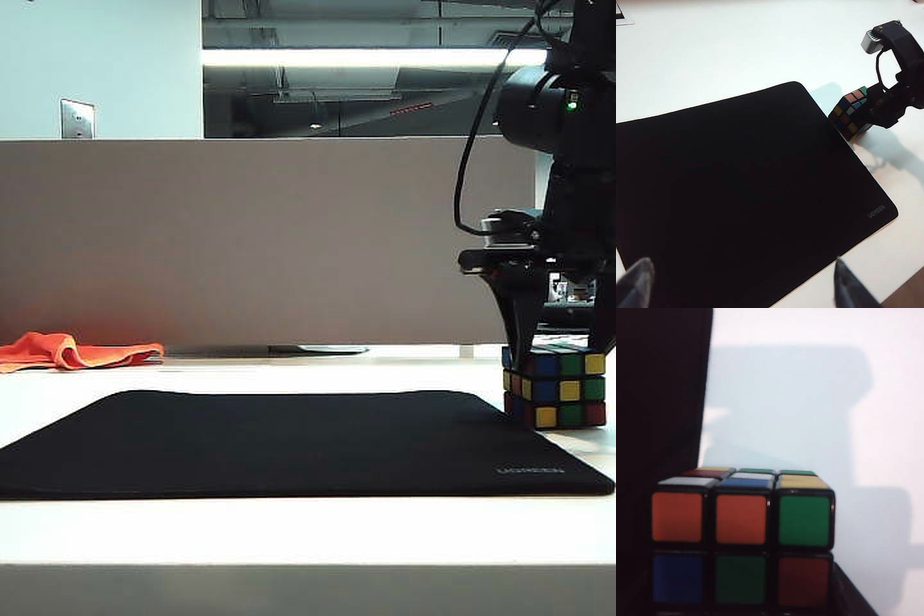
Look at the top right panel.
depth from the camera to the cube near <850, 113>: 47.5 cm.
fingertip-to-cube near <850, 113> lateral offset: 13.3 cm right.
